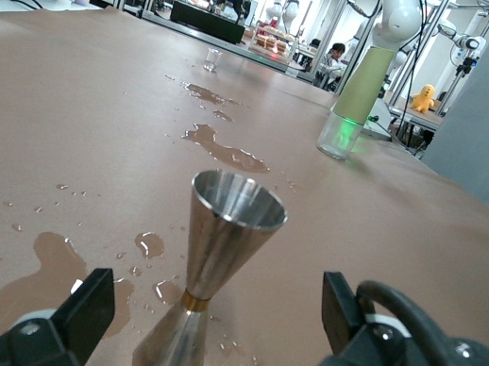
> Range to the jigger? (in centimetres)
about 15.3 cm
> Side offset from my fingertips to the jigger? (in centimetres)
right: 1.0 cm
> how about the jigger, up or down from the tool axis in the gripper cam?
up
